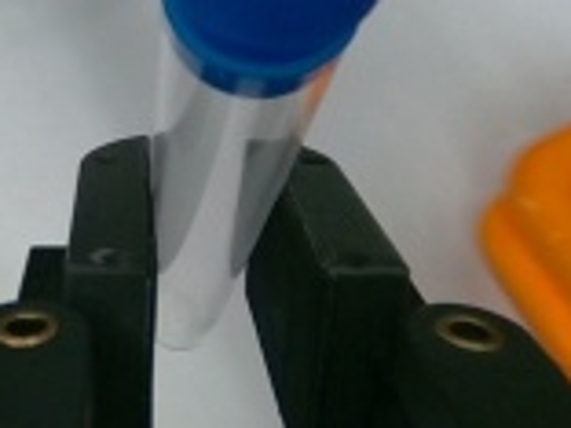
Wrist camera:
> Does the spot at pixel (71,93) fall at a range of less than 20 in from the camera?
Yes.
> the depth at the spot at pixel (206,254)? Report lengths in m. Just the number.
0.085
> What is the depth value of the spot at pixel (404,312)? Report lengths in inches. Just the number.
3.1
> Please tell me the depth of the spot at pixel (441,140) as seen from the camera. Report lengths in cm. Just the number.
27.0
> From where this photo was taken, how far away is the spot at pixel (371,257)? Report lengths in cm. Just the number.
7.9
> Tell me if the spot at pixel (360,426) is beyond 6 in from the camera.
No.
